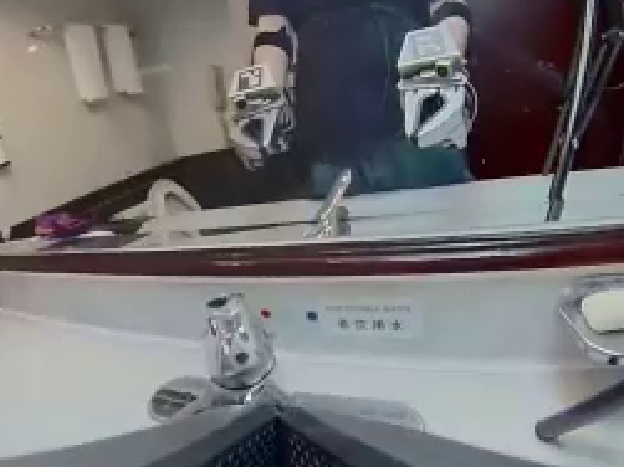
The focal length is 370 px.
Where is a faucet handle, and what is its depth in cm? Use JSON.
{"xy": [239, 353], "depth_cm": 26.7}
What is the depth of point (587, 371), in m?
0.259
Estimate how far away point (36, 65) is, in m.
1.380
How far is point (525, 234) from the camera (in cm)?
26.8
